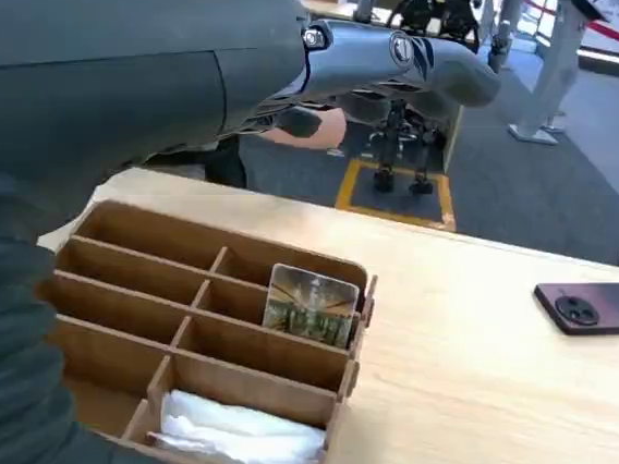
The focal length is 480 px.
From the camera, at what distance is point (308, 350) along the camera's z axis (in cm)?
27.0

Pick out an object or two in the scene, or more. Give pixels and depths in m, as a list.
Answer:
- card (311,304): 0.283 m

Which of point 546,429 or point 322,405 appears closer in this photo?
point 322,405

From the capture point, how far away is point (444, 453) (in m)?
0.339

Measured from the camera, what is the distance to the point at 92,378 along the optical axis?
0.299 meters

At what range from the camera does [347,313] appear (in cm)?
27.9

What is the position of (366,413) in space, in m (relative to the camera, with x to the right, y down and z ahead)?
(0.045, 0.141, 0.366)

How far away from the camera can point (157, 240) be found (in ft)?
1.141

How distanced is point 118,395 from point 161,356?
0.049m

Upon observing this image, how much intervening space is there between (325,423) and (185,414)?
75 millimetres

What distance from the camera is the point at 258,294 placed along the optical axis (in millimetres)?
297

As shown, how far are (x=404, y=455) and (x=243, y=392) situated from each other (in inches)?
5.74

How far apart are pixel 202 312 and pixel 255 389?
0.178 ft

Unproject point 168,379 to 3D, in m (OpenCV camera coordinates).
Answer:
(-0.076, 0.081, 0.270)

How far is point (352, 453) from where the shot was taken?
33.6cm

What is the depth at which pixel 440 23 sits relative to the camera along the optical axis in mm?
1847
